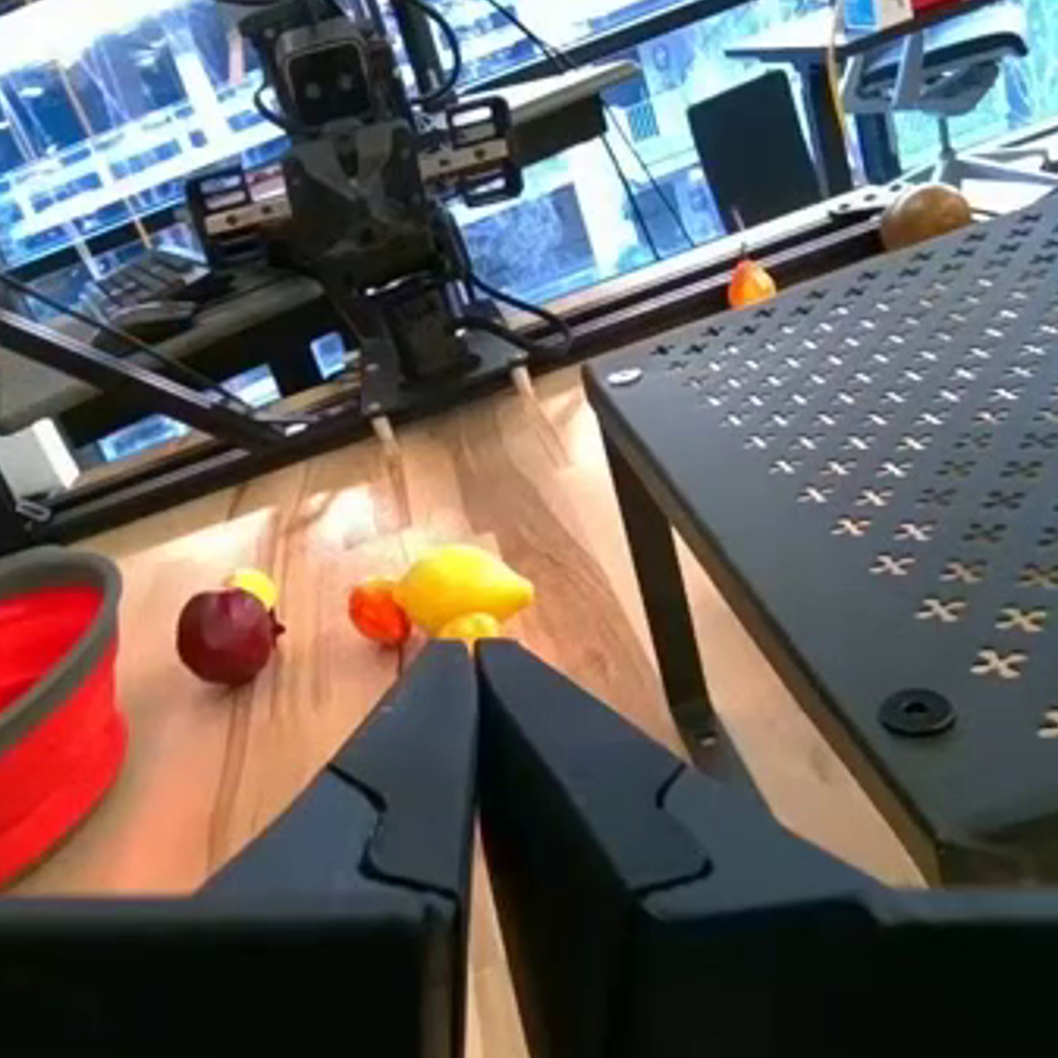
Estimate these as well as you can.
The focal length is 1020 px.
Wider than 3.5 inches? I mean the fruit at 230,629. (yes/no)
no
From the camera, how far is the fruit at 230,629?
0.484 meters
